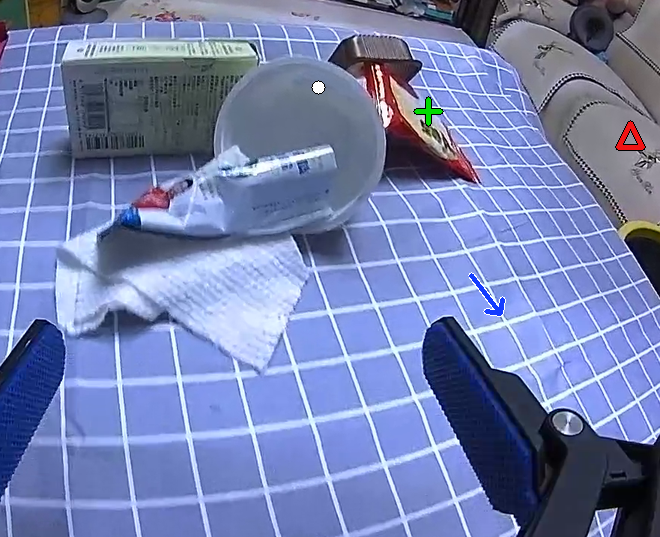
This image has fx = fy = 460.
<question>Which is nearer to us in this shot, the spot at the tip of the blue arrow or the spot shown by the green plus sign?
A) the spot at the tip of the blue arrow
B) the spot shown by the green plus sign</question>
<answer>A</answer>
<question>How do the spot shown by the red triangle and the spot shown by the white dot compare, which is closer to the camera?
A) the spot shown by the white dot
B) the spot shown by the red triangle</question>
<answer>A</answer>
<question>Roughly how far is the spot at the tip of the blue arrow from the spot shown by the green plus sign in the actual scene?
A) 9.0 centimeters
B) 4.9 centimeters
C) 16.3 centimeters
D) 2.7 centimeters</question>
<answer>C</answer>
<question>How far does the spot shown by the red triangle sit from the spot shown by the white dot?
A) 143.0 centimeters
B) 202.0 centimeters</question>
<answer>A</answer>
